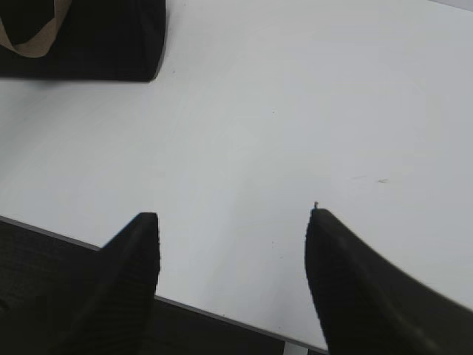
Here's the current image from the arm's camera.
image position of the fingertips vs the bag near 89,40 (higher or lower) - lower
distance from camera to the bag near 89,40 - 0.402 m
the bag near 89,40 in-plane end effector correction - 0.153 m left and 0.031 m up
